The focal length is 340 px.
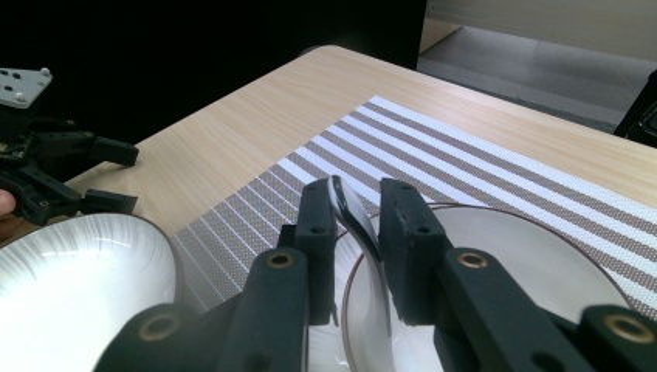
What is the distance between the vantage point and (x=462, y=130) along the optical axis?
33.2cm

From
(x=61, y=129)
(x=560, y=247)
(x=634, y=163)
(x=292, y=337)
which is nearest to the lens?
(x=292, y=337)

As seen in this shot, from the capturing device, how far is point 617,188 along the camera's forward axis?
0.26 meters

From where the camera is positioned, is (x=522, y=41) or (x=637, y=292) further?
(x=522, y=41)

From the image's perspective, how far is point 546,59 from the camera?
63.56 inches

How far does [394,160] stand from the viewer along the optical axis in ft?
1.04

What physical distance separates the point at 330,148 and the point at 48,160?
265 millimetres

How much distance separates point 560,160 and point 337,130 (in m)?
0.21

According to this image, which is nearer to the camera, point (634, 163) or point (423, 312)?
point (423, 312)

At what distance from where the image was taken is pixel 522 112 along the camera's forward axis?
0.34 meters

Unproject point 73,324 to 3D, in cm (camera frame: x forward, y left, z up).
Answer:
(23.2, 17.6, -9.7)

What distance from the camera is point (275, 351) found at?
0.05 m

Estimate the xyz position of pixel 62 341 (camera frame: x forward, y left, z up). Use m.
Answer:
(0.224, 0.178, -0.105)

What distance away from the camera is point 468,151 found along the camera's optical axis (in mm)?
311

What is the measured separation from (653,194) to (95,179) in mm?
508

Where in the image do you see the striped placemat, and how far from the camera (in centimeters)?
(467, 165), 29.9 centimeters

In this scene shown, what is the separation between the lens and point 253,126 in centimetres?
38.7

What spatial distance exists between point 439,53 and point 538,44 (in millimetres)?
496
